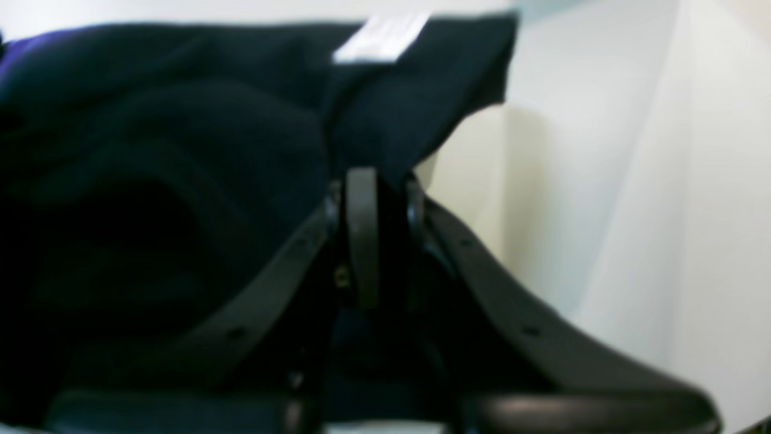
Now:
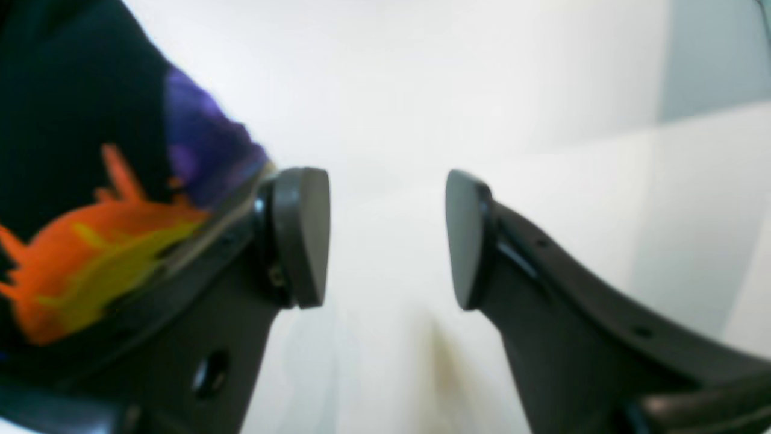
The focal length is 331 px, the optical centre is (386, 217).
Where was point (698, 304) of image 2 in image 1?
[580, 207]
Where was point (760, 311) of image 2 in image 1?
[643, 204]
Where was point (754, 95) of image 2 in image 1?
out of view
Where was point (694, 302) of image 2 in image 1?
[576, 205]
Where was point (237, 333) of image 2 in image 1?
on the gripper
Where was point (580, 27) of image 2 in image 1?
out of view
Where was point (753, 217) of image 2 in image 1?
[630, 110]
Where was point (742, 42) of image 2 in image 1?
out of view
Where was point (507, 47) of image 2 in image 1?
out of view
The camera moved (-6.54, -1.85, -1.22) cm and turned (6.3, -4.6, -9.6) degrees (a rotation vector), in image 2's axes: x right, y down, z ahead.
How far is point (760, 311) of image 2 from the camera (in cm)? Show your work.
Same point in image 1: (643, 204)
Lens distortion: too large to triangulate
Depth ≈ 22.1 cm
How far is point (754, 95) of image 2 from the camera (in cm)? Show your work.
Same point in image 1: out of view, so can't triangulate
Depth ≈ 23.9 cm
